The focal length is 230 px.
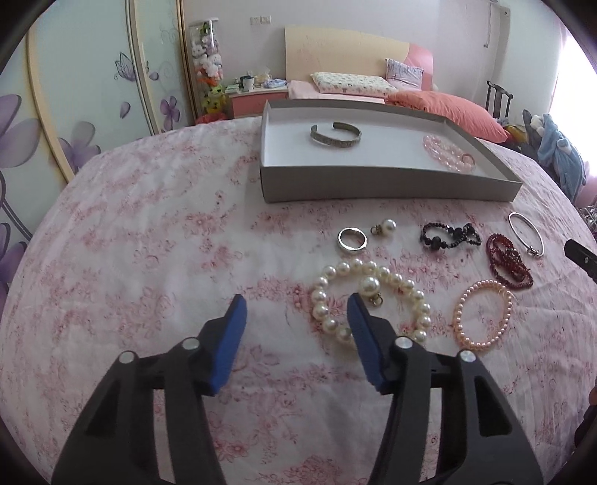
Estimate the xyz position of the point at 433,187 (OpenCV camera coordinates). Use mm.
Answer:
(127, -53, 183)

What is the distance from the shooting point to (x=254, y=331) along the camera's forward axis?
120 mm

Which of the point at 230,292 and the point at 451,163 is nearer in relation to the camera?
the point at 230,292

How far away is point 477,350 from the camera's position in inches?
4.07

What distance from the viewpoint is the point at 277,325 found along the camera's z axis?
12.3 centimetres

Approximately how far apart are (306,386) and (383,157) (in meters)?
0.244

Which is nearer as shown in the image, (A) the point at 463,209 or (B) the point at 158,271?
(B) the point at 158,271

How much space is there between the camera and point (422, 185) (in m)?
0.182

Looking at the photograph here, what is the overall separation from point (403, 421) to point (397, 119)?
0.398 metres

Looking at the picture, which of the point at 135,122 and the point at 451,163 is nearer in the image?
the point at 451,163

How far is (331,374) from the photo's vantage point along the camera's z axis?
0.344ft

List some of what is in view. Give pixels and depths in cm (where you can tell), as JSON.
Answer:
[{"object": "white pearl bracelet", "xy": [369, 295]}, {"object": "grey tray", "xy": [388, 185], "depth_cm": 18.0}, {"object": "silver cuff", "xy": [336, 134]}, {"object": "dark red bead strand", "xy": [509, 261]}, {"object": "single pearl charm", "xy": [386, 226], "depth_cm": 16.2}, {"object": "small pink pearl bracelet", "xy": [483, 315]}]

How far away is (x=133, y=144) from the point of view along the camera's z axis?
1.011 ft

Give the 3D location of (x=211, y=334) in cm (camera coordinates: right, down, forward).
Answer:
(-3.4, 3.6, 8.2)

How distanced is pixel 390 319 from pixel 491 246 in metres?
0.140

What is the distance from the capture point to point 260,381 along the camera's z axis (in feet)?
0.336

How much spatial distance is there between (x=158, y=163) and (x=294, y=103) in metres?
0.213

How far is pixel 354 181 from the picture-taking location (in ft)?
0.575
